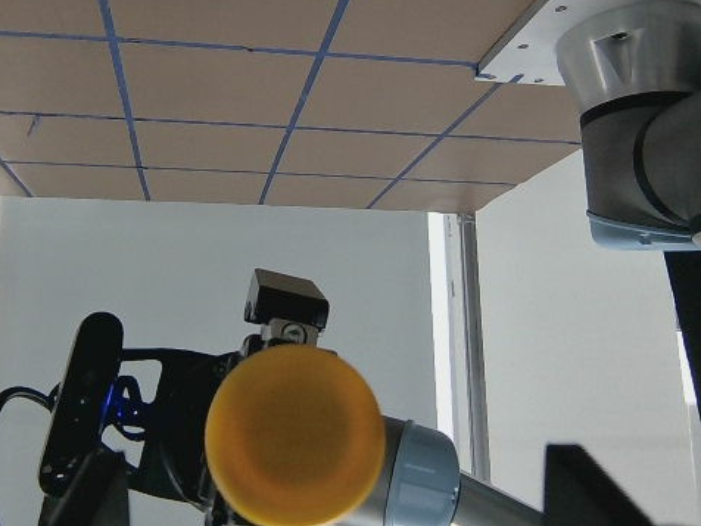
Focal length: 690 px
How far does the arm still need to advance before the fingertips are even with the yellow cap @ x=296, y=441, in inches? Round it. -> Roughly 3 in.
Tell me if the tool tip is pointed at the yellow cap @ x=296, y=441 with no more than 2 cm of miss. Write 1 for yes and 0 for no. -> 0
